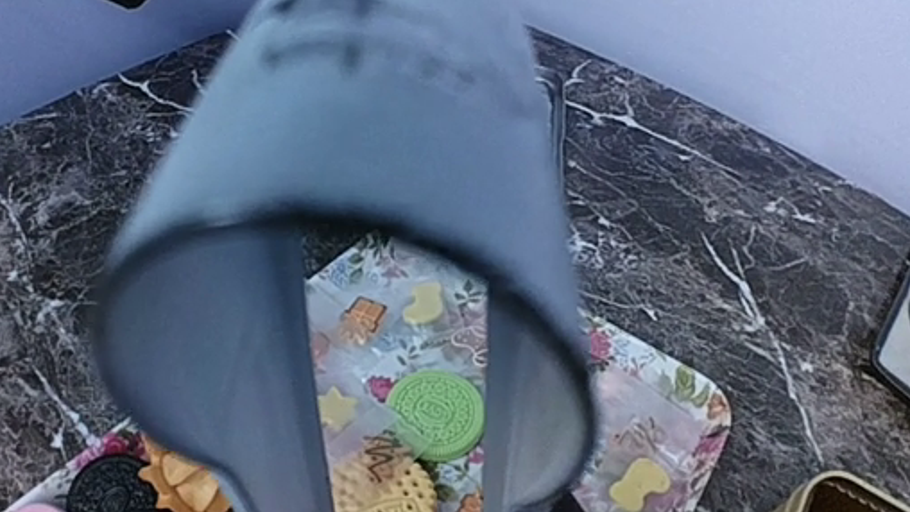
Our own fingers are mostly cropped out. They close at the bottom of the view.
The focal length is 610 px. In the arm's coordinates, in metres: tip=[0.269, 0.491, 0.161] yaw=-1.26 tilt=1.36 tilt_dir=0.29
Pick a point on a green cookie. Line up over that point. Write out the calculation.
Green cookie: at (437, 403)
Spot straight below the gripper: below the picture
Offset right in the picture ≈ 0.021 m
Offset up in the picture ≈ 0.102 m
Picture right, in the arm's axes = (cos(yaw), sin(yaw)) = (cos(-1.26), sin(-1.26)) = (0.306, -0.952)
Picture up, in the arm's axes = (-sin(yaw), cos(yaw)) = (0.952, 0.306)
Move = offset right × picture right + offset up × picture up = 0.021 × (0.306, -0.952) + 0.102 × (0.952, 0.306) = (0.104, 0.011) m
Goal = tip + move = (0.269, 0.491) + (0.104, 0.011) = (0.373, 0.502) m
Length of the move = √(0.104² + 0.011²) = 0.105 m
Already lined up (within 0.02 m)? 0.105 ≥ 0.02, so no
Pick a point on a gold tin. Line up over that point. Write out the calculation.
Gold tin: at (835, 502)
Spot straight below the gripper: below the picture
Offset right in the picture ≈ 0.174 m
Offset up in the picture ≈ 0.020 m
Picture right, in the arm's axes = (cos(yaw), sin(yaw)) = (cos(-1.26), sin(-1.26)) = (0.306, -0.952)
Picture up, in the arm's axes = (-sin(yaw), cos(yaw)) = (0.952, 0.306)
Move = offset right × picture right + offset up × picture up = 0.174 × (0.306, -0.952) + 0.020 × (0.952, 0.306) = (0.072, -0.160) m
Goal = tip + move = (0.269, 0.491) + (0.072, -0.160) = (0.341, 0.331) m
Length of the move = √(0.072² + (-0.160)²) = 0.175 m
Already lined up (within 0.02 m)? 0.175 ≥ 0.02, so no
